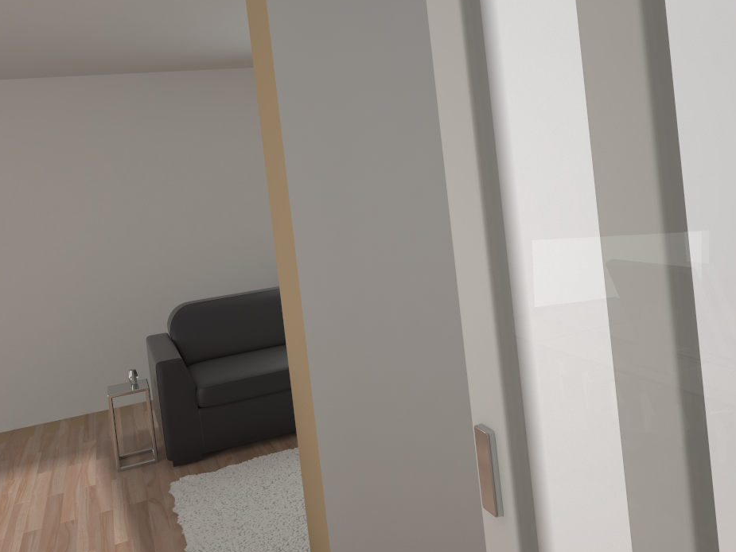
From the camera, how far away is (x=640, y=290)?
90 cm

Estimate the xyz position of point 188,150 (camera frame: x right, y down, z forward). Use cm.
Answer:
(-148, -103, 571)

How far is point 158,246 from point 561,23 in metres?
5.15

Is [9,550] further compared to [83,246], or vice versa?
[83,246]

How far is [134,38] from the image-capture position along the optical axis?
4.30 meters

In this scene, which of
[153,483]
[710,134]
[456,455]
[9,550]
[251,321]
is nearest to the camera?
[710,134]

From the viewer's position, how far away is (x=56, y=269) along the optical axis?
545cm

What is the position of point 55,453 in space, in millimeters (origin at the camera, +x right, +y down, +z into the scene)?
(-2074, 1167, 4845)

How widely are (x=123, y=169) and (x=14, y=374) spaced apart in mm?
1739

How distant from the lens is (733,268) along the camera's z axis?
76 cm

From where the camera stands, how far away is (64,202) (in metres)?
5.42

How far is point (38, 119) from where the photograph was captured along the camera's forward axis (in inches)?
208

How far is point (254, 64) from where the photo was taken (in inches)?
83.9

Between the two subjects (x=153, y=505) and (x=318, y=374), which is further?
(x=153, y=505)

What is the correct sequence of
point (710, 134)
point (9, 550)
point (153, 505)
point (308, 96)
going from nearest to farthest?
1. point (710, 134)
2. point (308, 96)
3. point (9, 550)
4. point (153, 505)

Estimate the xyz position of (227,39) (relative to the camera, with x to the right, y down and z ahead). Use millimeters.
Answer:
(-956, -1598, 4607)

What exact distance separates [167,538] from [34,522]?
860 millimetres

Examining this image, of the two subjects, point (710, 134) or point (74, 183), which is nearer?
point (710, 134)

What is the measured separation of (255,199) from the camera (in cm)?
595

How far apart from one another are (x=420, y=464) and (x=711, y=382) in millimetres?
1468

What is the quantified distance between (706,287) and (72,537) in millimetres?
3604

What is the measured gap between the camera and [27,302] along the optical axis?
5.41m

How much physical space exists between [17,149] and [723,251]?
5.51 meters
